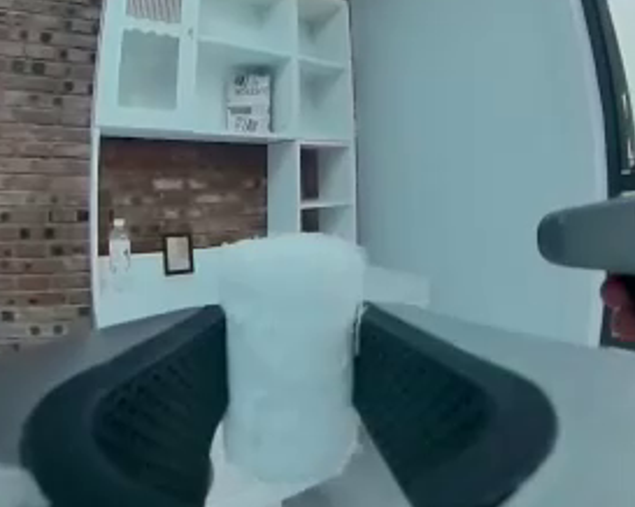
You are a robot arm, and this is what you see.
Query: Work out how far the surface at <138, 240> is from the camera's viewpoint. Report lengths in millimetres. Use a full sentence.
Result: The camera sees the surface at <138, 240> at a depth of 1231 mm.
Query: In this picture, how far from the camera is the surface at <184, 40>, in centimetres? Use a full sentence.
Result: The distance between the lens and the surface at <184, 40> is 88.3 cm.
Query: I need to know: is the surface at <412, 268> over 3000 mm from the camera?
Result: no
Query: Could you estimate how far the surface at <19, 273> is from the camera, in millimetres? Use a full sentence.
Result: The surface at <19, 273> appears at a camera distance of 1004 mm.
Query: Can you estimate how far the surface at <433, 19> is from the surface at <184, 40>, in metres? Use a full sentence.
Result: The straight-line distance between the surface at <184, 40> and the surface at <433, 19> is 1.077 m.
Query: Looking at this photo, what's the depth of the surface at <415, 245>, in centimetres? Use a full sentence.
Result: The surface at <415, 245> sits 162.0 cm from the camera.
